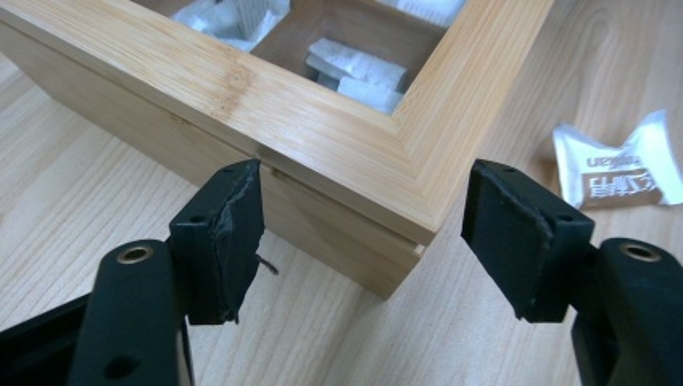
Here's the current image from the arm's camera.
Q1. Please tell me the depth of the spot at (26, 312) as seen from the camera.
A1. 15.6 centimetres

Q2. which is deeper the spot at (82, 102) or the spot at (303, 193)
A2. the spot at (82, 102)

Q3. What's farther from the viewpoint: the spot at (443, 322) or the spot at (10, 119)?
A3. the spot at (10, 119)

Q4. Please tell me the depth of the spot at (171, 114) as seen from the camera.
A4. 11.5 centimetres

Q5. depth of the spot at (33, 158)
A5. 19.1 centimetres

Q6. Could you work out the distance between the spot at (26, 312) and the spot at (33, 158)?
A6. 8.6 centimetres

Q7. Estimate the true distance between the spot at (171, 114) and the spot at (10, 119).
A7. 16.3 centimetres

